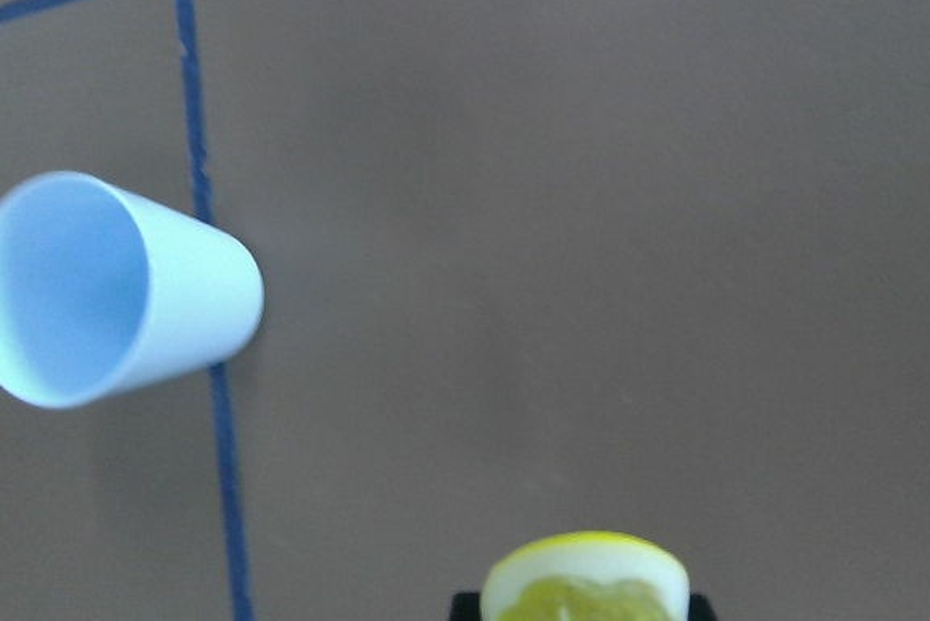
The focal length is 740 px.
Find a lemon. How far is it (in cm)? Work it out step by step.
Location: (577, 576)
Opposite edges: (487, 576), (687, 576)
Size in pixels = 687 - 487 = 200 px
Real size ≈ 3.7 cm
Depth = focal length * real size / size in pixels = 740 * 3.7 / 200 = 13.7 cm
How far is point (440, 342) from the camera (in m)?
0.30
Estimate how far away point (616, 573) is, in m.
0.13
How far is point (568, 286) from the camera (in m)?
0.29
